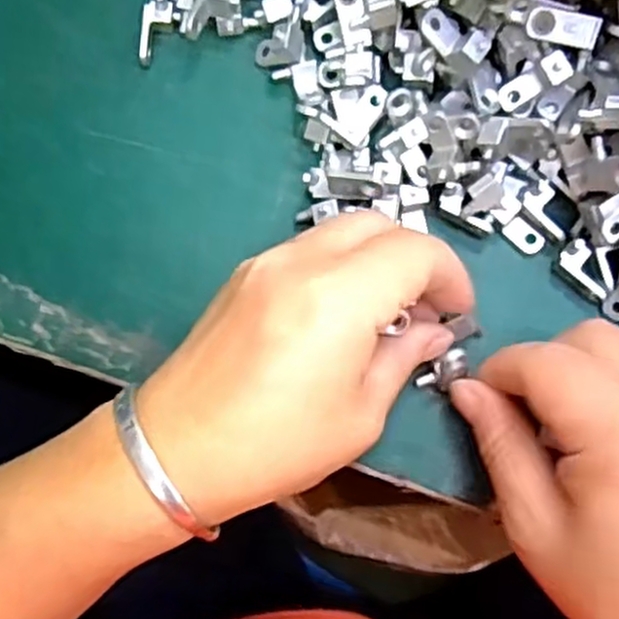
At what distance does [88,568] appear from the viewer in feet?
0.733

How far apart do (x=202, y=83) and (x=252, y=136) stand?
2.9 centimetres

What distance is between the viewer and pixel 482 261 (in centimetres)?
29.3

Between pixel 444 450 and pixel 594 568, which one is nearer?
pixel 594 568

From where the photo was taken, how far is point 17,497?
0.225 metres

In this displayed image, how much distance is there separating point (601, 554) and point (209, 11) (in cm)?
22.7

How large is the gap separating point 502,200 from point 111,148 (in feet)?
0.491

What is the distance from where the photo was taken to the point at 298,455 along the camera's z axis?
8.81 inches

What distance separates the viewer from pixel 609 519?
0.699ft

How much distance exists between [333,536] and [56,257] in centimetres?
28.3

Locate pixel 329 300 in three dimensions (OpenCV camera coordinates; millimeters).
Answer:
(5, -2, 220)

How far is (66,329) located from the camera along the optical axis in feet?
0.956

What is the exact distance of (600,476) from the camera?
0.215m

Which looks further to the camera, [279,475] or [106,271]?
[106,271]

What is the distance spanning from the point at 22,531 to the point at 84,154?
0.149m

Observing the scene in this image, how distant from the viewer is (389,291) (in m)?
0.227

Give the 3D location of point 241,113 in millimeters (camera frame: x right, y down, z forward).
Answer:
(-27, -75, 303)

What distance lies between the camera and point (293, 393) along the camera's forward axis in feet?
0.725

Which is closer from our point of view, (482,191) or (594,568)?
(594,568)

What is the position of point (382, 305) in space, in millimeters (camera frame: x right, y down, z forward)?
(20, -1, 226)

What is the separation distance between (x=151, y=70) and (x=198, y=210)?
0.059 meters
